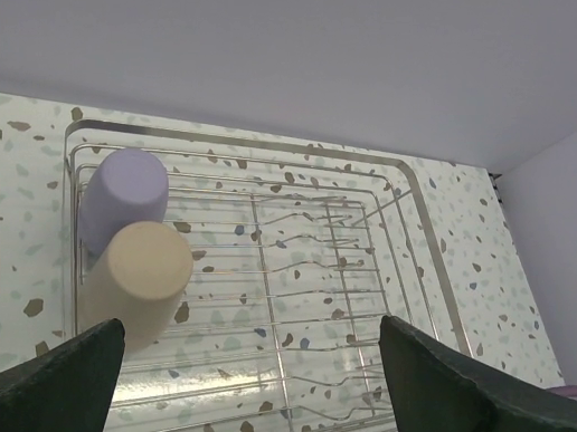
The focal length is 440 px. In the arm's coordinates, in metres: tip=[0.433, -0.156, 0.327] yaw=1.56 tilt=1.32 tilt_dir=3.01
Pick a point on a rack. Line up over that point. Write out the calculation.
Rack: at (261, 382)
Going straight down, the gripper lands at: (121, 411)
Error right in the picture ~ 0.143 m
Error up in the picture ~ 0.037 m
Picture right, in the arm's axes = (cos(yaw), sin(yaw)) = (cos(1.56), sin(1.56)) = (0.011, 1.000)
Picture up, in the arm's axes = (-sin(yaw), cos(yaw)) = (-1.000, 0.011)
Move = error right * picture right + error up * picture up = 0.143 * (0.011, 1.000) + 0.037 * (-1.000, 0.011) = (-0.035, 0.143) m
Target = tip + move = (0.433, -0.156) + (-0.035, 0.143) = (0.398, -0.013) m
Length of the move = sqrt((-0.035)**2 + 0.143**2) = 0.147 m
Already lined up (within 0.02 m)? 0.147 >= 0.02, so no
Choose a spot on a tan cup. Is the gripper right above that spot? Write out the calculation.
Tan cup: at (136, 282)
Going straight down, the gripper lands at: (121, 411)
Error right in the picture ~ -0.021 m (measured parallel to the ground, though from here the point appears right of the landing spot)
Error up in the picture ~ 0.067 m
Picture right, in the arm's axes = (cos(yaw), sin(yaw)) = (cos(1.56), sin(1.56)) = (0.011, 1.000)
Picture up, in the arm's axes = (-sin(yaw), cos(yaw)) = (-1.000, 0.011)
Move = error right * picture right + error up * picture up = -0.021 * (0.011, 1.000) + 0.067 * (-1.000, 0.011) = (-0.067, -0.020) m
Target = tip + move = (0.433, -0.156) + (-0.067, -0.020) = (0.366, -0.176) m
Length of the move = sqrt((-0.067)**2 + (-0.020)**2) = 0.070 m
Lined up (within 0.02 m)? 0.070 >= 0.02, so no
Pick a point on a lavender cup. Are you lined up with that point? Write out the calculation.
Lavender cup: at (126, 192)
Going straight down, the gripper lands at: (121, 411)
Error right in the picture ~ -0.036 m
Error up in the picture ~ 0.148 m
Picture right, in the arm's axes = (cos(yaw), sin(yaw)) = (cos(1.56), sin(1.56)) = (0.011, 1.000)
Picture up, in the arm's axes = (-sin(yaw), cos(yaw)) = (-1.000, 0.011)
Move = error right * picture right + error up * picture up = -0.036 * (0.011, 1.000) + 0.148 * (-1.000, 0.011) = (-0.148, -0.034) m
Target = tip + move = (0.433, -0.156) + (-0.148, -0.034) = (0.285, -0.190) m
Length of the move = sqrt((-0.148)**2 + (-0.034)**2) = 0.152 m
Lined up (within 0.02 m)? 0.152 >= 0.02, so no
